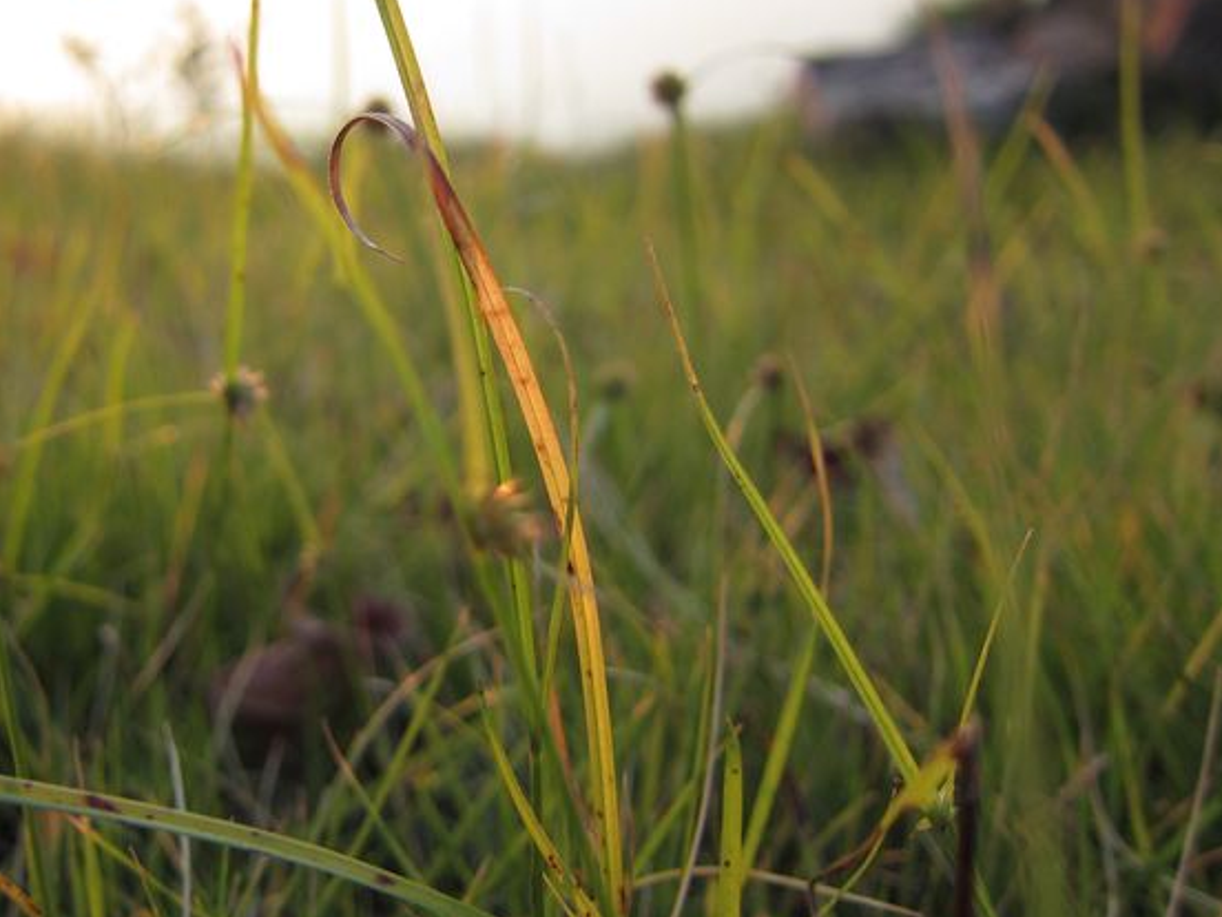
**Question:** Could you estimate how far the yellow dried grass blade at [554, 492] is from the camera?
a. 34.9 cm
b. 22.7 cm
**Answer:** b.

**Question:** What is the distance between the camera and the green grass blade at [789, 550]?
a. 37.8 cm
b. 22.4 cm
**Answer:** b.

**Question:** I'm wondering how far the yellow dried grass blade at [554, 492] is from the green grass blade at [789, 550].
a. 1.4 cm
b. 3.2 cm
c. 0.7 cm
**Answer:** b.

